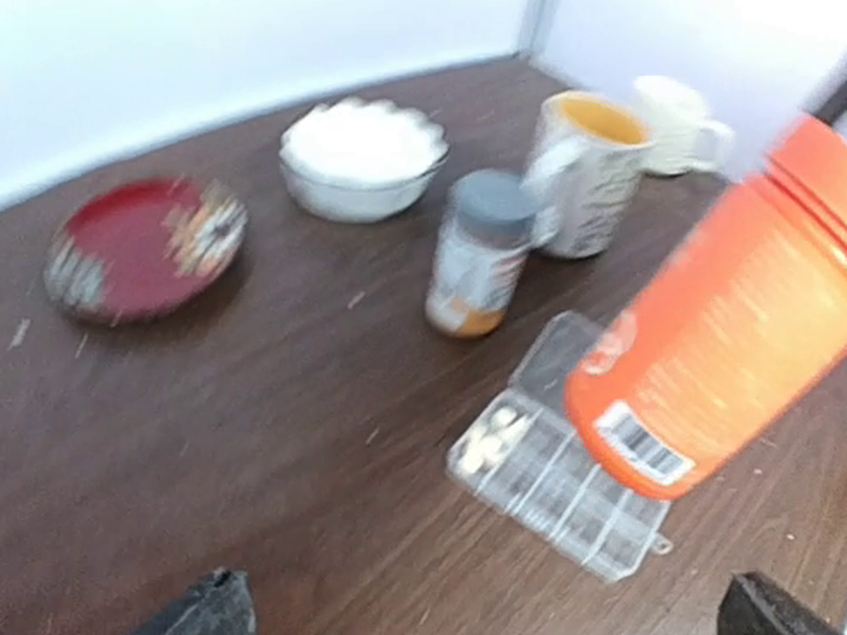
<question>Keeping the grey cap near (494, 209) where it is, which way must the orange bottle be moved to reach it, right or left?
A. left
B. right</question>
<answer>A. left</answer>
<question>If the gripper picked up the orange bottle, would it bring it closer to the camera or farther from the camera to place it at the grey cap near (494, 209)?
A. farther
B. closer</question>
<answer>A. farther</answer>
